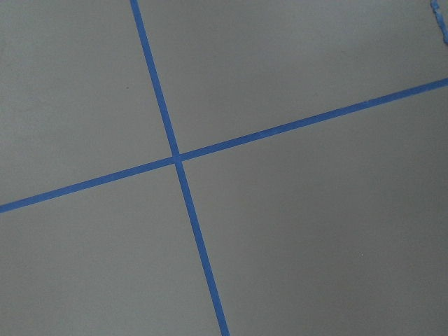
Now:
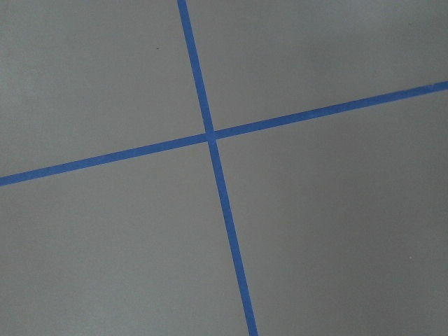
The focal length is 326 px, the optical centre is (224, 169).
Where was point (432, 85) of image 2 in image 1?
[367, 102]
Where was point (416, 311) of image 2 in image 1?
[373, 305]
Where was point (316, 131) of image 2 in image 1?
[268, 148]
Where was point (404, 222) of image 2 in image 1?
[354, 223]
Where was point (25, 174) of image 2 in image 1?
[18, 203]
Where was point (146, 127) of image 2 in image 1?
[121, 154]
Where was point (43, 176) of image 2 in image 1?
[33, 203]
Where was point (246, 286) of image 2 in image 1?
[216, 291]
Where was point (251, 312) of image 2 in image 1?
[222, 314]
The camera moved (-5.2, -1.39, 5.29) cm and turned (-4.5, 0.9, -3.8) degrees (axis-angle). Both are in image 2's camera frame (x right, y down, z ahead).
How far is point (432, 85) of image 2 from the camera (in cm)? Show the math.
Match in image 1: (367, 102)
Lens distortion: small
Corrected for the turn = (367, 102) rotated by (4.5, -0.9, 3.8) degrees = (368, 85)
Disparity in x = 368 - 432 = -64 px
Pixels from centre = 368 - 224 = 144 px
Depth = (focal length * move right - pixels from centre * move ahead) / disparity = (326 * (-5.2) - 144 * 5.29) / (-64) = (-1695.2 - 761.76) / (-64) = -2456.96 / (-64) = 38.4 cm
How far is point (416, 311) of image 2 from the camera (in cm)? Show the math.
Match in image 1: (373, 305)
Lens distortion: small
Corrected for the turn = (373, 305) rotated by (4.5, -0.9, 3.8) degrees = (354, 284)
Disparity in x = 354 - 416 = -62 px
Pixels from centre = 354 - 224 = 130 px
Depth = (focal length * move right - pixels from centre * move ahead) / disparity = (326 * (-5.2) - 130 * 5.29) / (-62) = (-1695.2 - 687.7) / (-62) = -2382.9 / (-62) = 38.4 cm
